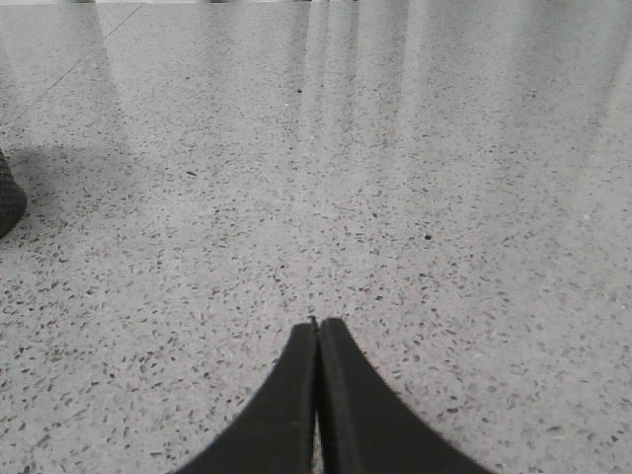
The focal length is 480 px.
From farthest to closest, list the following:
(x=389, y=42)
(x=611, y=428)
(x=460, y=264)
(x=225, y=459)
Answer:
(x=389, y=42), (x=460, y=264), (x=611, y=428), (x=225, y=459)

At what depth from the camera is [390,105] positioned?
33.4 centimetres

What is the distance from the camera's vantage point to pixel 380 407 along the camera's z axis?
7.7cm

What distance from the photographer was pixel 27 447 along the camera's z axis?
14.2cm

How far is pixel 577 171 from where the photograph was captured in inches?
10.33

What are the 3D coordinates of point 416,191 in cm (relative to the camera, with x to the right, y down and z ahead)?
(5.0, -1.8, 24.8)

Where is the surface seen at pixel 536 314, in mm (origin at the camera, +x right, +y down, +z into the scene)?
(81, 33, 182)

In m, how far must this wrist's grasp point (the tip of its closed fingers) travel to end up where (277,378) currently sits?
0.032

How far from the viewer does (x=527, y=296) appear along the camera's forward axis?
18.9cm

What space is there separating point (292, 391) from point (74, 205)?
200 mm

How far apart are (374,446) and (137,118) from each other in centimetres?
30.0

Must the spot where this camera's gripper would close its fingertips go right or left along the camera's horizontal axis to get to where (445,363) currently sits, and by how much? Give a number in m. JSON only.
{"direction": "right", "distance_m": 0.042}

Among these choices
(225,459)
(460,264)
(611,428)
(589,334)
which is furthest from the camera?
(460,264)

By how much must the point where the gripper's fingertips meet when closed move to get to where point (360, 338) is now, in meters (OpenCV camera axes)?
(0.014, 0.008, 0.056)

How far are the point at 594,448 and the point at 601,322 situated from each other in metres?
0.053

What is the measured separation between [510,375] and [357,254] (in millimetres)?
77

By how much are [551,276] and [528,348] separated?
4.1 cm

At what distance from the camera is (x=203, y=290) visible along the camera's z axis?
7.58 inches

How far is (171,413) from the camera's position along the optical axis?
0.494ft

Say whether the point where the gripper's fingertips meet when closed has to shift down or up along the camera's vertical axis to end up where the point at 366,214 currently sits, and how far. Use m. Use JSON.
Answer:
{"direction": "up", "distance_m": 0.037}

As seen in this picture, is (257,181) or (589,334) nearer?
(589,334)

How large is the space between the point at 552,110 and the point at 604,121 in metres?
0.032

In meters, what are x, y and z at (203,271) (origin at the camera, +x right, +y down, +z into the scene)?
(-0.048, 0.019, 0.202)

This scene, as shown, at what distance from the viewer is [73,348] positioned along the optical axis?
0.561 ft

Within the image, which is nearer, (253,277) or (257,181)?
(253,277)

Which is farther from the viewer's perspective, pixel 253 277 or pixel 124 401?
pixel 253 277

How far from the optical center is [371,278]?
7.76 inches
